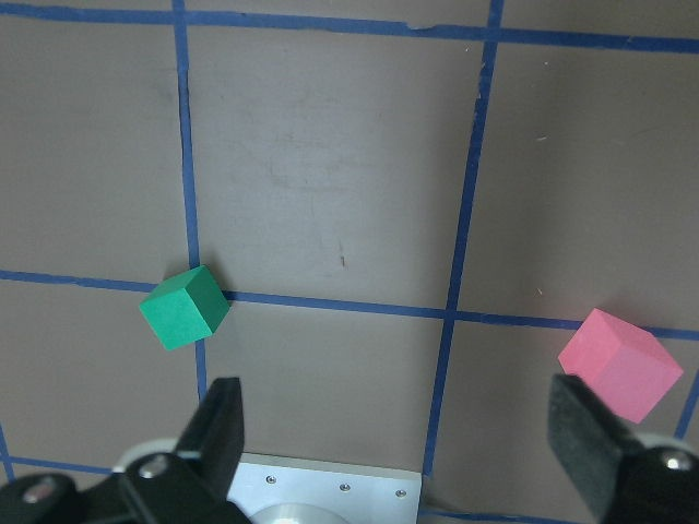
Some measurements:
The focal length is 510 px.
spatial distance the spot at x=580, y=193 to the spot at x=158, y=270 (cm) ... 38.0
the spot at x=580, y=193 camera depth (cm) ... 42.1
camera proximity the spot at x=50, y=372 vs the spot at x=329, y=62 ... spot at x=329, y=62
nearer item, the spot at x=531, y=206 vs the spot at x=376, y=500 ... spot at x=531, y=206
farthest of the spot at x=327, y=463 and the spot at x=158, y=270 ... spot at x=327, y=463
line length the spot at x=376, y=500 to the spot at x=531, y=206 (cm) ... 35.4
